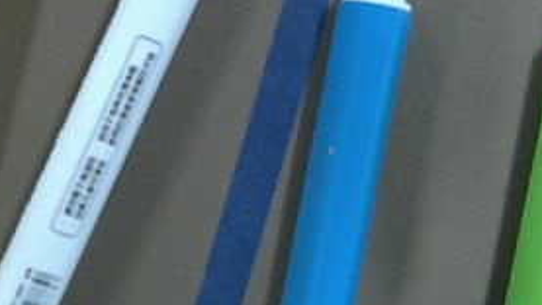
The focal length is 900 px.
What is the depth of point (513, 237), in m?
0.201
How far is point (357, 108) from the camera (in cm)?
18.6
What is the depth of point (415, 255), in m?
0.201
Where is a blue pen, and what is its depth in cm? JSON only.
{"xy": [372, 16], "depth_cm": 18.5}
